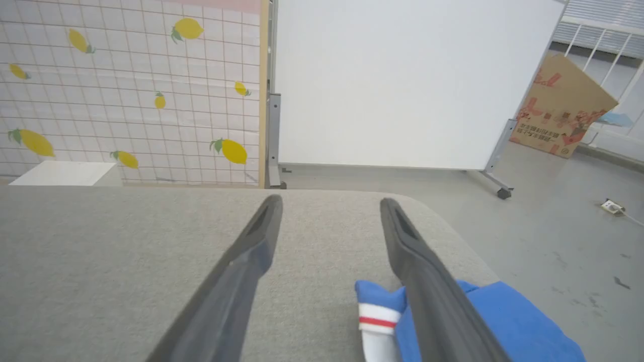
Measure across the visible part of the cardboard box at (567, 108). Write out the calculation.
Actual span ≈ 59.5 cm
Edge pixels: (547, 152), (585, 72)
Span in the image = √((585 - 547)² + (152 - 72)²) = 89 px
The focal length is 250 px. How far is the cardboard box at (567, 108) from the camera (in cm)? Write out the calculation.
Depth = focal length · actual span / span in the image = 250 · 59.5 / 89 = 167.1 cm
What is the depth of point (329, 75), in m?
0.889
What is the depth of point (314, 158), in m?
1.050
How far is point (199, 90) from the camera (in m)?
0.681
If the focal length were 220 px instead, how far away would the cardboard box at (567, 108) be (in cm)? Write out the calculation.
Depth = focal length · actual span / span in the image = 220 · 59.5 / 89 = 147.1 cm
